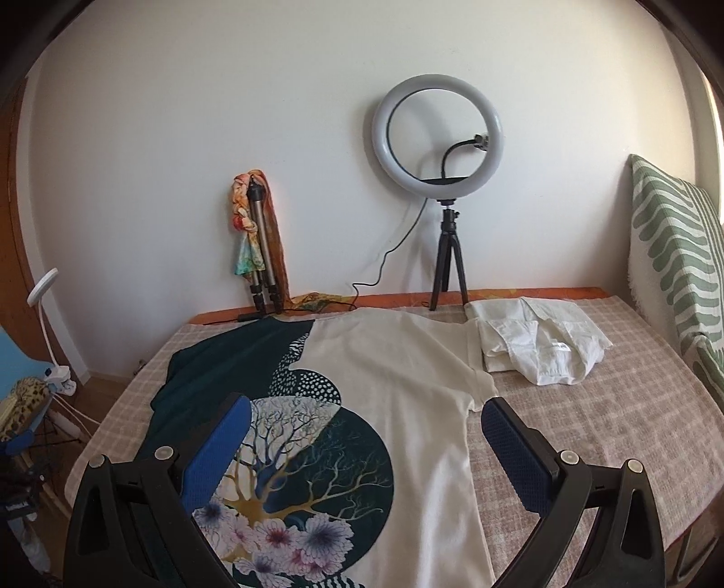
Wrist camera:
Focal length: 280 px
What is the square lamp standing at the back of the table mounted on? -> The lamp is ring-shaped, and it's on a black tripod.
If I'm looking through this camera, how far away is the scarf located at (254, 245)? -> 56 cm
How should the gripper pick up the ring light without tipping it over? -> Grip it by the stand just below the ring, lift it straight up slowly, and keep its cable from snagging.
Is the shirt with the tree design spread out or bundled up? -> The shirt is spread out flat on the table.
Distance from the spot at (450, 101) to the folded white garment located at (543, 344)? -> 50 cm
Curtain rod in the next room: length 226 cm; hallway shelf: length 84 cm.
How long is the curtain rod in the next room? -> 226 cm
